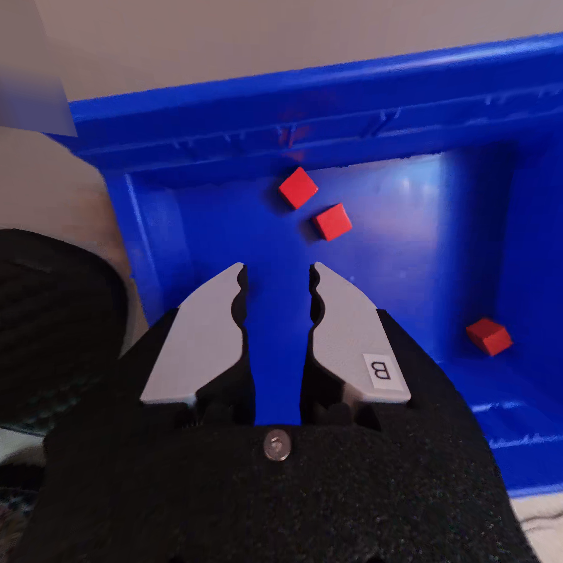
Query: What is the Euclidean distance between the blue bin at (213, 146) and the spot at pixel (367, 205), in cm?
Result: Around 12.5 centimeters
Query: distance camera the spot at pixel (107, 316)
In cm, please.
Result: Around 19.2 centimeters
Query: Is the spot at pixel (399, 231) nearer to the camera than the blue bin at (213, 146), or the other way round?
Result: The blue bin at (213, 146)
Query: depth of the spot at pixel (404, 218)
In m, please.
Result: Around 0.191 meters
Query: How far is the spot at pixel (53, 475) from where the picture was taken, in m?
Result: Around 0.048 meters
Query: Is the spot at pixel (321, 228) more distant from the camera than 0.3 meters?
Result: No
